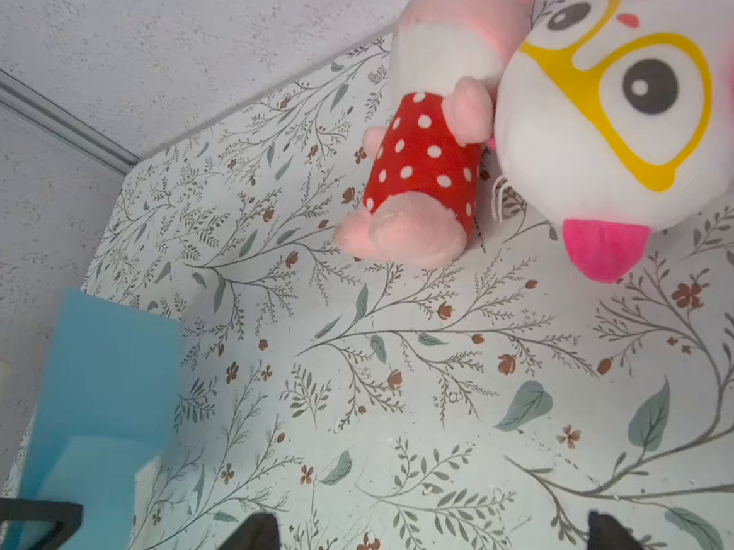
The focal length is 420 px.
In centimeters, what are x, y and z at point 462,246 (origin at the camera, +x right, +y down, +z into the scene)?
(5.7, -1.6, 24.5)

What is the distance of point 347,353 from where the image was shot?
0.310 meters

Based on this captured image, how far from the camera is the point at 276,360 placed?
1.171 feet

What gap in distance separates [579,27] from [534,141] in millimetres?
50

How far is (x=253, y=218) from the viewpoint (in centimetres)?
46.3

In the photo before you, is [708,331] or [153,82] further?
[153,82]

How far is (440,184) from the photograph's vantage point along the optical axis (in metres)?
0.235

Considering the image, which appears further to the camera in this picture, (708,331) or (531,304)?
(531,304)

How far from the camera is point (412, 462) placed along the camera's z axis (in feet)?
0.804

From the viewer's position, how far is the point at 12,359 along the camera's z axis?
2.206 ft

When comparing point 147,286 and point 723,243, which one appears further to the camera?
point 147,286

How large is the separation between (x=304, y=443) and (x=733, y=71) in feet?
1.012

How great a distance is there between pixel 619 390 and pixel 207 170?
1.734 feet

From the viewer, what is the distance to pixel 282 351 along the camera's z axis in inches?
14.01

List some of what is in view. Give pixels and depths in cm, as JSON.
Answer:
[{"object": "fuzzy cloth pink plush toy", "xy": [423, 173], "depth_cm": 23.8}]

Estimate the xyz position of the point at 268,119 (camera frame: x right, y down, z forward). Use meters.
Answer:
(-0.109, -0.168, 0.526)

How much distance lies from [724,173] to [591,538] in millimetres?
160

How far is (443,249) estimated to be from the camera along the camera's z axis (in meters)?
0.237
